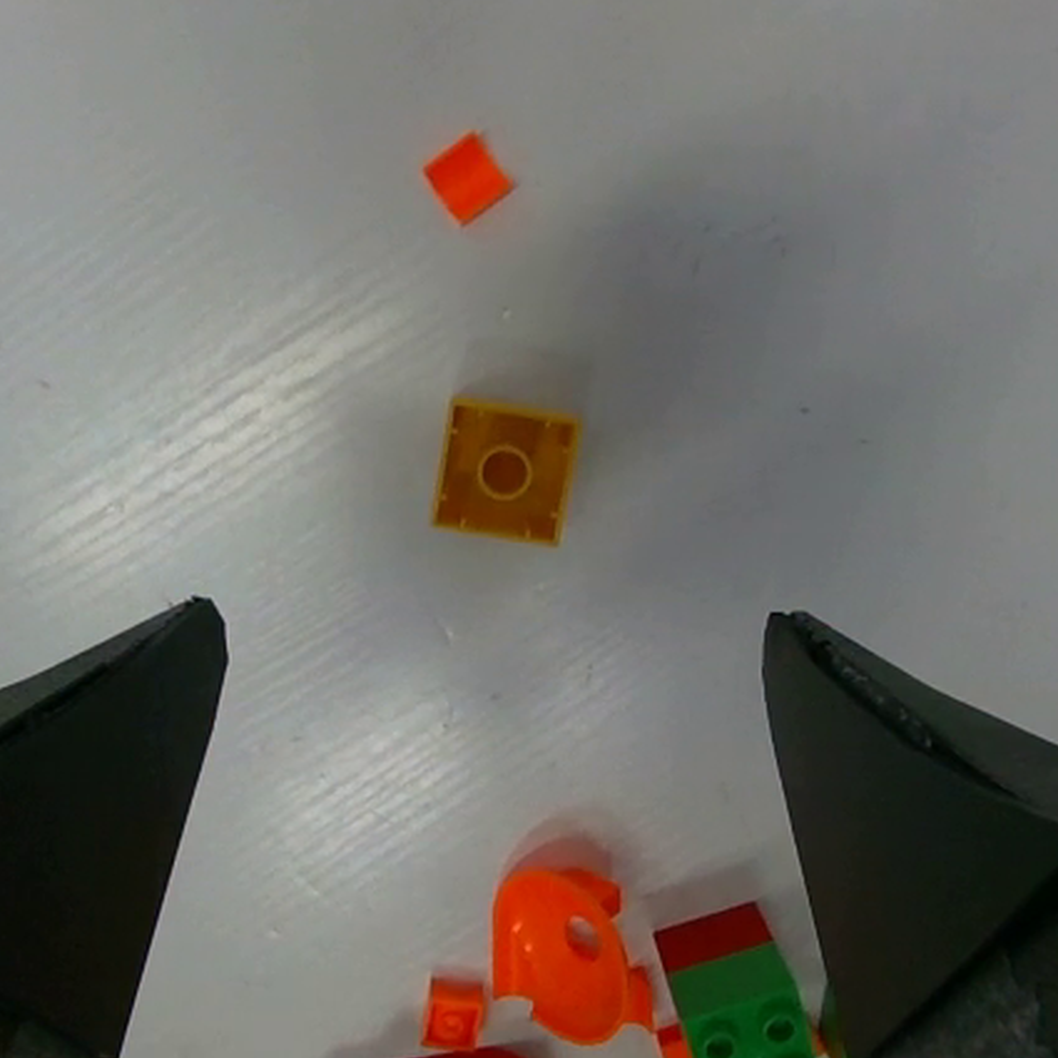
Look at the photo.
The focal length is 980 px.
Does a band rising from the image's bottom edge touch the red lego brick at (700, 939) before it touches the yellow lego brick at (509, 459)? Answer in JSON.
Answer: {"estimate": "yes"}
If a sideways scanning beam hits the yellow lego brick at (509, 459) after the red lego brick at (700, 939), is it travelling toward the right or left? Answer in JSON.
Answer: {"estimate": "left"}
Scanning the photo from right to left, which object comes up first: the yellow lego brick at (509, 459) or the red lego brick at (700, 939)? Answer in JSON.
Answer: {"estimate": "the red lego brick"}
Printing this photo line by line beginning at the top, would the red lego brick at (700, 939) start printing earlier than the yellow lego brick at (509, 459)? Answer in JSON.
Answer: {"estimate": "no"}
